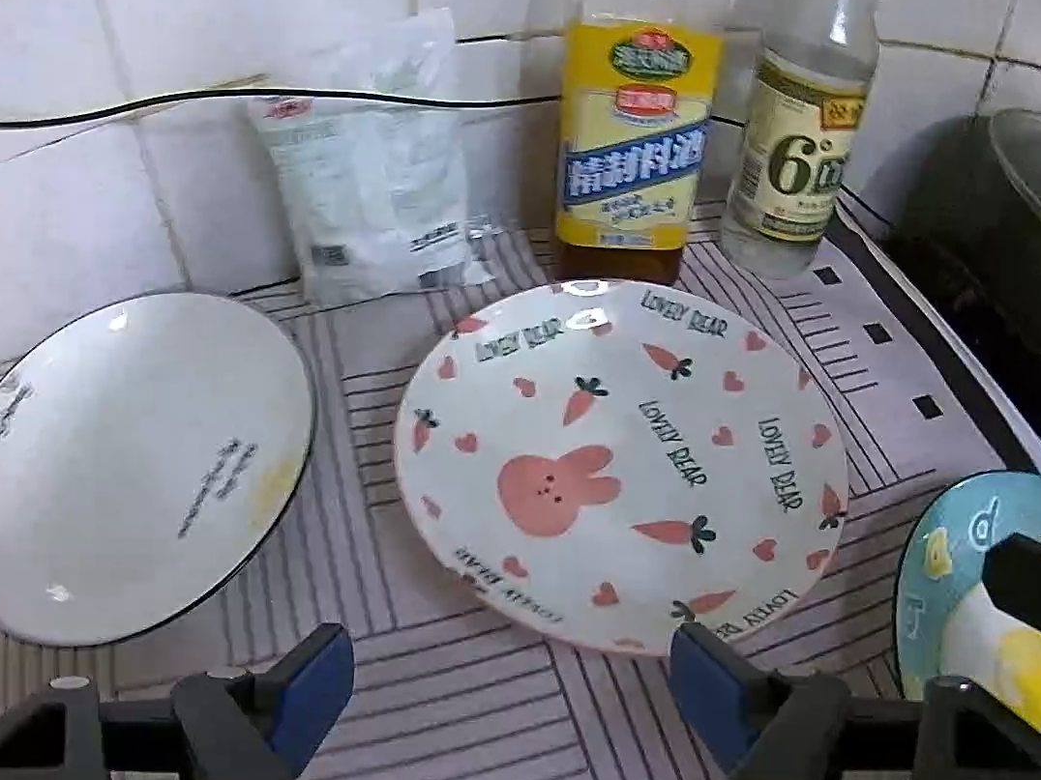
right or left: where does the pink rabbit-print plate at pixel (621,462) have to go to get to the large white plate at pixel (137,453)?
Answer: left
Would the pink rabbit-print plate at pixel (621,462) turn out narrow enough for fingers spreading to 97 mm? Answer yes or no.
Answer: no
